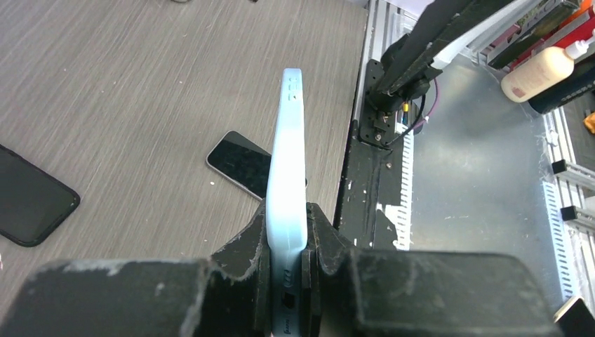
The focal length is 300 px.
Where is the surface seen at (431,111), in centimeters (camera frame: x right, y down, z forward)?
(28.1, -12.0, 63.2)

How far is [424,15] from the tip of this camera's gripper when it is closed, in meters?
0.14

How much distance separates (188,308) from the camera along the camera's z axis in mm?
31

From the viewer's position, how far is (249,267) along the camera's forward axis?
70mm

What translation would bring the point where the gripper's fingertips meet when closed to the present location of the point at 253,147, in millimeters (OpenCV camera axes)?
(-64, -53, 319)

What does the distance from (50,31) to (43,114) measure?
0.457 ft

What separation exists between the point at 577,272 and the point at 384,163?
0.45m

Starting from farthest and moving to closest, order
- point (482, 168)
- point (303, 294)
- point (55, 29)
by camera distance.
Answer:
1. point (482, 168)
2. point (55, 29)
3. point (303, 294)

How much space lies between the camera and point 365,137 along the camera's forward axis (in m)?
0.54

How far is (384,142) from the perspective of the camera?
0.55m

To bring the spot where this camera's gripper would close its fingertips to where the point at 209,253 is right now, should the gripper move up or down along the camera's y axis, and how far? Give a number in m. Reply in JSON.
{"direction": "down", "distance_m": 0.091}

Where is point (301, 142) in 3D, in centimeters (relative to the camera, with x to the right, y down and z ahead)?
(0.2, -1.0, 11.9)

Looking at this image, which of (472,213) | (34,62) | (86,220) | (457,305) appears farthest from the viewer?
(472,213)

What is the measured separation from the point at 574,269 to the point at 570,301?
8.0 centimetres

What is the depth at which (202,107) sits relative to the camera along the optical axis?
47.2 cm

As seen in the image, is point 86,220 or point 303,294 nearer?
point 303,294

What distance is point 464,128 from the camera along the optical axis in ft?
2.12

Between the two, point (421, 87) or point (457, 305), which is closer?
point (457, 305)

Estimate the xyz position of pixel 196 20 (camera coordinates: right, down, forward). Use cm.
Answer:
(-17.7, -26.3, 53.1)

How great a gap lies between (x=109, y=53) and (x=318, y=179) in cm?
37.4

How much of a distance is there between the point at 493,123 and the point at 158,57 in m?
0.70

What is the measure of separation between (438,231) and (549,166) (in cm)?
38.9

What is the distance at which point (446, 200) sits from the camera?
556 mm

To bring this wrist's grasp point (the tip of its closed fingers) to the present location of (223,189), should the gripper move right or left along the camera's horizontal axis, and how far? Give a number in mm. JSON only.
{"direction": "left", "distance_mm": 103}

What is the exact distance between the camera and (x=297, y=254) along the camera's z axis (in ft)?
0.29

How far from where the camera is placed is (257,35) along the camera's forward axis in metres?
0.56

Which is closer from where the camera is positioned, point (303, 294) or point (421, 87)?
point (303, 294)
